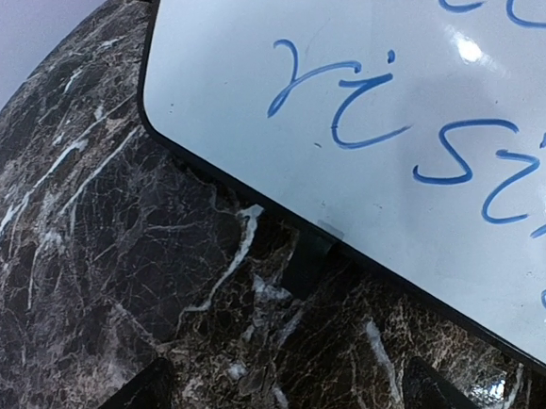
**Moving the blue stroke near (478, 122) the greatest distance sideways to touch a side border, which border, left or right, would it touch?**
Left.

**Annotating this image, I draw a line starting at the blue stroke near (478, 122) and ending at the gripper. Does it head left or right?**
Left.

**Suppose a fan blew on the whiteboard near (418, 119) from the side that faces the centre of the picture. Which way would it get pushed, right or left?**
Right.

